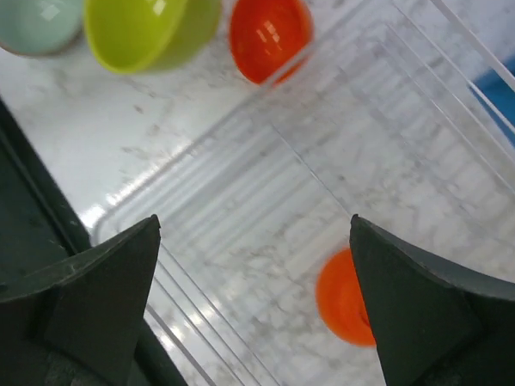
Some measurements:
Question: Suppose the robot wants the orange bowl at x=340, y=304 to leave its view as fast as possible. Should it rotate the camera left or right?
Answer: left

Question: With pixel columns counted from the left edge, is the centre column minus the orange bowl at x=340, y=304's column negative or positive?
Answer: negative

Question: Scanning the photo from its right edge to its left, does the centre come before or after the yellow-green bowl at x=148, y=21?
Answer: before

Question: From the viewpoint of someone looking out from the camera, is the yellow-green bowl at x=148, y=21 on their right or left?
Answer: left

